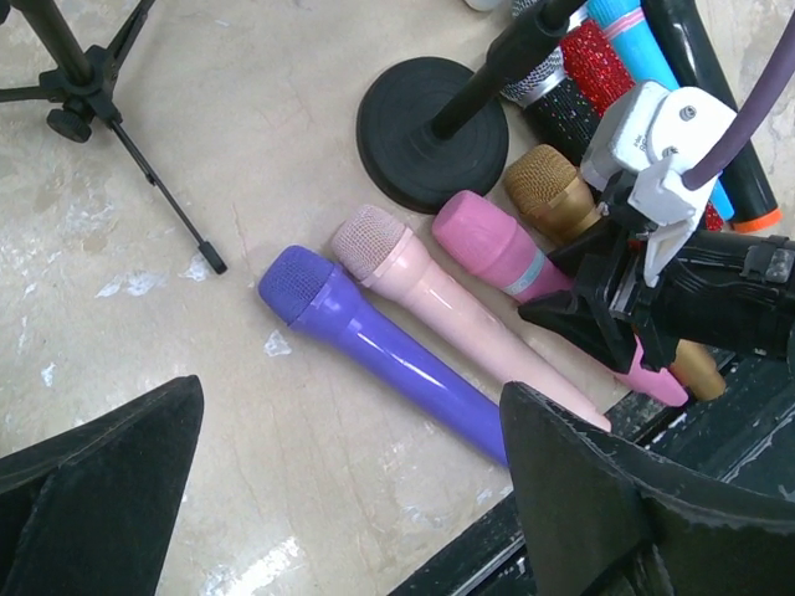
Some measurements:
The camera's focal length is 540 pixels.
fingertip-to-black microphone at (562, 117) lateral offset: 5.3 inches right.
hand lateral shift for the red glitter at (595, 67): 6.4 inches right.
side offset from the jaws to the purple microphone at (309, 292): 1.2 inches left.
